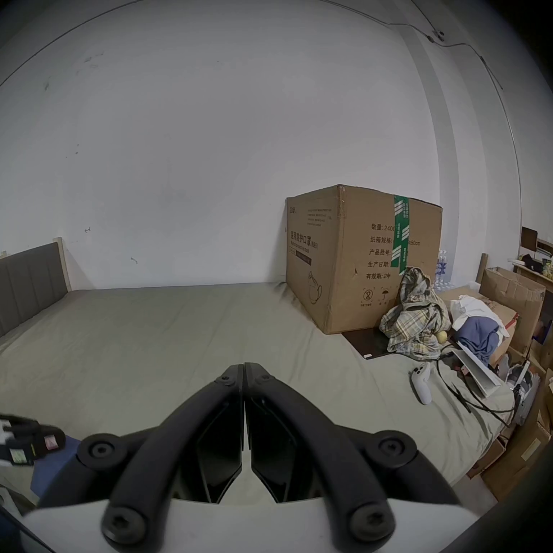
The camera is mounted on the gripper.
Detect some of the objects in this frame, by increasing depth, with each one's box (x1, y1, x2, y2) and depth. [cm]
plaid shirt: [379, 267, 451, 360], 48.8 cm
large cardboard box: [286, 185, 442, 334], 58.1 cm

